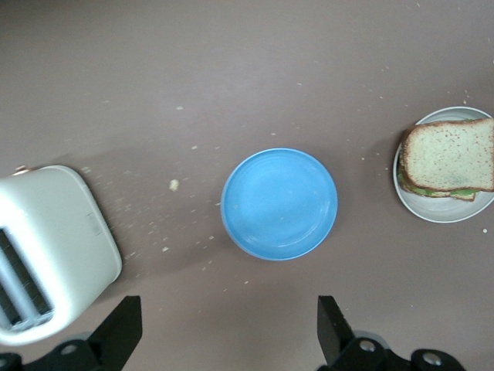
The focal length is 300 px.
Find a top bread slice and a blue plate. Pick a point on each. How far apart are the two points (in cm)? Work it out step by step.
Top bread slice: at (448, 154), depth ~ 46.2 cm
Blue plate: at (279, 197), depth ~ 52.8 cm
Offset across the image ~ 26.7 cm
Depth offset = 52.8 - 46.2 = 6.6 cm
Straight-line distance = sqrt(offset across the image**2 + depth offset**2) = sqrt(26.7**2 + 6.6**2) = 27.5 cm
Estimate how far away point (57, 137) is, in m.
0.508
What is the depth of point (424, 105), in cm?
50.6
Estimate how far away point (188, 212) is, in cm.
53.7
